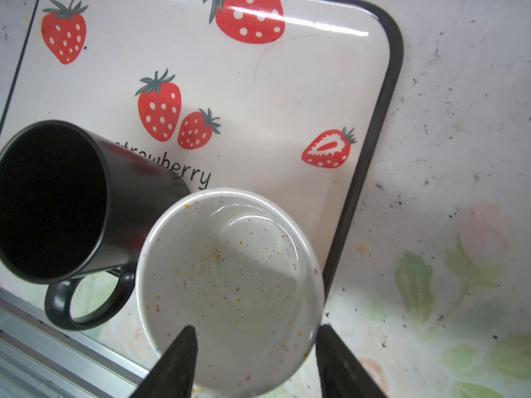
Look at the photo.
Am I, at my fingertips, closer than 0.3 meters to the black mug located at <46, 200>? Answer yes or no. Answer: Yes
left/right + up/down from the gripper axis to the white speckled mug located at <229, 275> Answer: Left 0.020 meters, then down 0.046 meters
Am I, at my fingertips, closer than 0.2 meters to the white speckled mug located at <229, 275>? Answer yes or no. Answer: Yes
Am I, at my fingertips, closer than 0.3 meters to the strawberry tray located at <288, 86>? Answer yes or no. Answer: Yes
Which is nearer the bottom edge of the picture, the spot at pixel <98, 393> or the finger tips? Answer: The spot at pixel <98, 393>
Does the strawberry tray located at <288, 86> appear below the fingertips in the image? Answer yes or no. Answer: No
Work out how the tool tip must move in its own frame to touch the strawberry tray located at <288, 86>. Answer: Right 0.032 meters, then up 0.091 meters, then forward 0.158 meters
